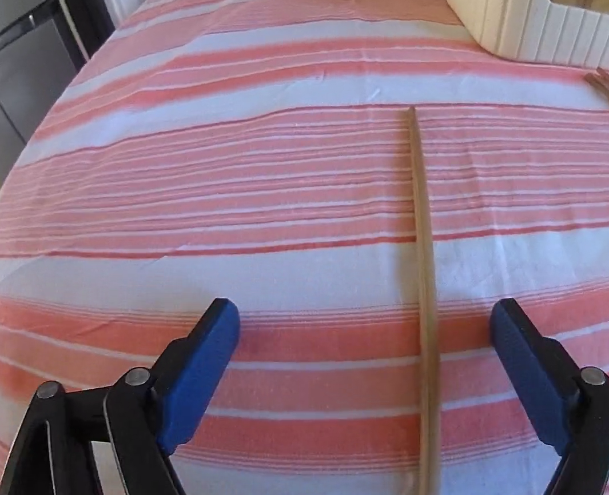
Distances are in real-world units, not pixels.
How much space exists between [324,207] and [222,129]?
0.079 metres

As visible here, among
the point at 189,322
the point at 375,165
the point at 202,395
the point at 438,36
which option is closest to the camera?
the point at 202,395

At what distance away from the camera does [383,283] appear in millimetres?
123

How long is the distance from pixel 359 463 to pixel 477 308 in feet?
0.218

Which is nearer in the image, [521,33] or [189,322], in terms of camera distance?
[189,322]

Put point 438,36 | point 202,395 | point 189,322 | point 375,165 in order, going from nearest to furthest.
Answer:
point 202,395, point 189,322, point 375,165, point 438,36

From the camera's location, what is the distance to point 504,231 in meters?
0.123

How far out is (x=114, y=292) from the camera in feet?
0.461

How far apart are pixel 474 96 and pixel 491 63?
0.137ft

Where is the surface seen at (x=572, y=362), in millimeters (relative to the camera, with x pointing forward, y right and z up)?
(66, 64, -31)

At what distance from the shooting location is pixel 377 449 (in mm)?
96

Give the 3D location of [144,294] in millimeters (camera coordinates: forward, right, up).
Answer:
(138, -68, -21)

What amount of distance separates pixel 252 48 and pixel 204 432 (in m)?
0.232

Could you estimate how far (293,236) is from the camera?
140mm

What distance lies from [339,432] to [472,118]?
0.155 metres

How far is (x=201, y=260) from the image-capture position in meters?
0.141

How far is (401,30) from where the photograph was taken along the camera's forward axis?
0.208 meters

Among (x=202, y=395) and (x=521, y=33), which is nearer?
(x=202, y=395)

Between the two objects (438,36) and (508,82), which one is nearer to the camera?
(508,82)

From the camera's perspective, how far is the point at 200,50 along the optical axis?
0.231 m

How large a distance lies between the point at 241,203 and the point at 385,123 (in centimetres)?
7.9

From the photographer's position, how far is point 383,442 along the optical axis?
9.7 centimetres

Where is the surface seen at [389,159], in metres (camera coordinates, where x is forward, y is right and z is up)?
(0.151, 0.038, 0.039)
